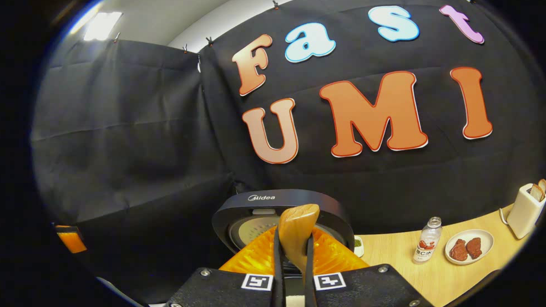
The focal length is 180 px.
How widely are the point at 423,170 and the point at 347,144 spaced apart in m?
0.321

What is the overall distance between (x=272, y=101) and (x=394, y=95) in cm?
51.5

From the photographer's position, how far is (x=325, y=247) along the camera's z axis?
0.099m

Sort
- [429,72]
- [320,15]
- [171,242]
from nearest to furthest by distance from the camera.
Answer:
[429,72] → [320,15] → [171,242]

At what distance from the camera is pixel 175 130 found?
0.832m

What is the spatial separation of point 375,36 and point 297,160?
690mm

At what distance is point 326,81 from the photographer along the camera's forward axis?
2.008ft

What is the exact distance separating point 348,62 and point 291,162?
54.2 cm

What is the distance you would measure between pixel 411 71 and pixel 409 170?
416 millimetres

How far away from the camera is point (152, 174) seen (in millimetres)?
674

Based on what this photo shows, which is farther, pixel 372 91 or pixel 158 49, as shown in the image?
pixel 158 49

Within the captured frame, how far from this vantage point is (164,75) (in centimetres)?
81.4

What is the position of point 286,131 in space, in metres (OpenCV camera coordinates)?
(0.056, -0.110, 0.761)

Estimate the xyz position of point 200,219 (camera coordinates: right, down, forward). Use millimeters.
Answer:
(-381, 381, 801)

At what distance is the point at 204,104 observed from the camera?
1027 millimetres

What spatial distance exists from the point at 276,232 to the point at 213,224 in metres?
0.163

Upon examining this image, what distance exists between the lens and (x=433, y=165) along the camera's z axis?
1.448 ft

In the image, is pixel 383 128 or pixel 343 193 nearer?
pixel 383 128

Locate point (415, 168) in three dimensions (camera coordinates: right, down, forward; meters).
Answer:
(0.510, 0.070, 0.486)

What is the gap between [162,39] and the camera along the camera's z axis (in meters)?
1.251

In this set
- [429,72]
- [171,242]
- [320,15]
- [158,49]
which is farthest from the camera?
[158,49]

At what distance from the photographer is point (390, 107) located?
0.498 m
